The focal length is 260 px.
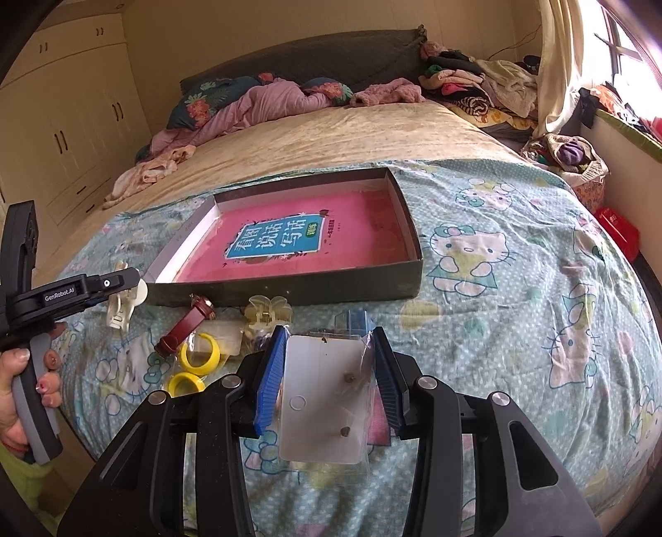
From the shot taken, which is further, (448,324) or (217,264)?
(217,264)

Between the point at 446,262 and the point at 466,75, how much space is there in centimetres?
158.8

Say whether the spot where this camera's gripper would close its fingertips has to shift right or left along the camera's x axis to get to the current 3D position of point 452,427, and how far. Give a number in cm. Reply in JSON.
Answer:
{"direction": "right", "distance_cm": 3.2}

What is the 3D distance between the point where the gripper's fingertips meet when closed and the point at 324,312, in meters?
0.09

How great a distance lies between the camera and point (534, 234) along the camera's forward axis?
237 millimetres

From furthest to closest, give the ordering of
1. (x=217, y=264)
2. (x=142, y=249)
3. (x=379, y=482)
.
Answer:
1. (x=142, y=249)
2. (x=217, y=264)
3. (x=379, y=482)

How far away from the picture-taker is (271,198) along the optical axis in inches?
15.50

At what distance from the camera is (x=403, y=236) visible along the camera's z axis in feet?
0.89

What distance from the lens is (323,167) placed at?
19.63 inches

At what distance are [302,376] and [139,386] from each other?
207 millimetres

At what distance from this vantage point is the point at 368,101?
3.702 ft

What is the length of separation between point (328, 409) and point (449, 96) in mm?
1712

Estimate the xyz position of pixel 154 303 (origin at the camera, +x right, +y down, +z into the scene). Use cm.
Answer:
(-21.3, 4.0, 25.5)

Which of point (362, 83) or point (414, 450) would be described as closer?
point (414, 450)

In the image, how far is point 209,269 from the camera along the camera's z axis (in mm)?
289

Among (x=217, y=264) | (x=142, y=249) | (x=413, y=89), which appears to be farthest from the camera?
(x=413, y=89)

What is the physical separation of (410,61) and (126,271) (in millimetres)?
2115

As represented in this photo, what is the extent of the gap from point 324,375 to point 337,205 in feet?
0.94

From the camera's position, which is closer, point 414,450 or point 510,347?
point 414,450

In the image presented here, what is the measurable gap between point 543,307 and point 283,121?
1.34 metres

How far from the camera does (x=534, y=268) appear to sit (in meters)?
0.20

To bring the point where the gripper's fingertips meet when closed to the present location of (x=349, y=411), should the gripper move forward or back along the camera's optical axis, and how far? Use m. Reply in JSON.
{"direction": "back", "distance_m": 0.032}

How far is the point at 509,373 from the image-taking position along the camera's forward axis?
141mm

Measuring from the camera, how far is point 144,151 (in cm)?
110.7

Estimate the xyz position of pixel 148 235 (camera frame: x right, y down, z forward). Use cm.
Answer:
(-37.0, -7.4, 42.3)

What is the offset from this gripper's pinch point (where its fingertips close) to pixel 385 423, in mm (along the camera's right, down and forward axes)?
(35, 62, 10)

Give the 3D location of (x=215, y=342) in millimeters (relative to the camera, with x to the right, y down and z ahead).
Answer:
(-96, 60, 194)
